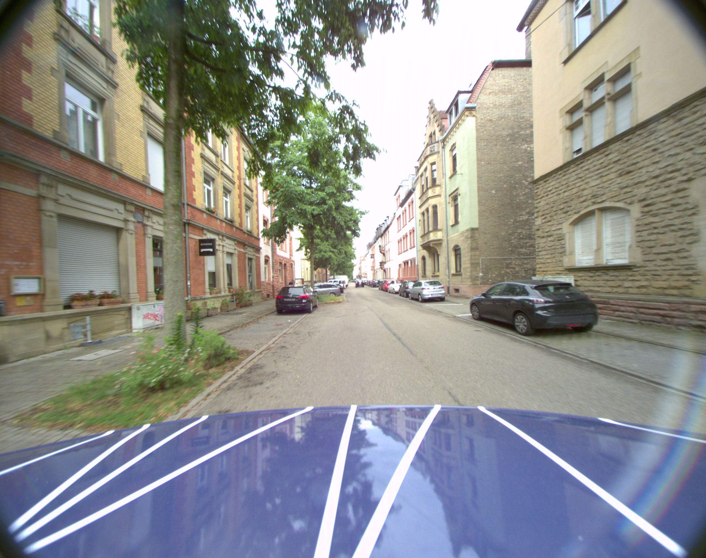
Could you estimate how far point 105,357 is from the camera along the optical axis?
19.2ft

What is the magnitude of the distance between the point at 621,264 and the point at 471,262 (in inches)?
339

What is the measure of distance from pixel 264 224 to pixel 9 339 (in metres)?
18.4

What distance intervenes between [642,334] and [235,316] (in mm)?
14964

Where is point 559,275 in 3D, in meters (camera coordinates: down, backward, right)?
(-0.22, -9.29, 7.69)

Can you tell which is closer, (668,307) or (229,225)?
(668,307)

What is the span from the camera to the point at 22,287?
211 inches

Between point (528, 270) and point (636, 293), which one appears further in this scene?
point (528, 270)

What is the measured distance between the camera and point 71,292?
257 inches

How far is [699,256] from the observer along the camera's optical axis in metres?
5.56

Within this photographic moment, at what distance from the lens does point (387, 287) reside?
1190 inches

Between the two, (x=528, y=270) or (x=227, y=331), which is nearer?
(x=227, y=331)

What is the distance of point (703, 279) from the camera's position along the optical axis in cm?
551

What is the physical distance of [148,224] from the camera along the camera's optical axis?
888cm

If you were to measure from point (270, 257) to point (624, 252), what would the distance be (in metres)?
21.8

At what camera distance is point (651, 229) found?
21.0 feet

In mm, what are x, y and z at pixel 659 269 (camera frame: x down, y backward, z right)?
(-322, -6266, 7698)

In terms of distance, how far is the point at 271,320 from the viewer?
1158 centimetres

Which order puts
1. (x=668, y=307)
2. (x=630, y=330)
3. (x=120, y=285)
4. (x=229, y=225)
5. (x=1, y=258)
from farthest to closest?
1. (x=229, y=225)
2. (x=120, y=285)
3. (x=630, y=330)
4. (x=668, y=307)
5. (x=1, y=258)

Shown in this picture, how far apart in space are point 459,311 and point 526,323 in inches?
234

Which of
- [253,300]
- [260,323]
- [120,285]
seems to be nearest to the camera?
[120,285]

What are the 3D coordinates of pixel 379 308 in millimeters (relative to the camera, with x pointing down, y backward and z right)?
(1603, -15214, 1525)

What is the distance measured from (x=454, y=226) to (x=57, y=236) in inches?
751
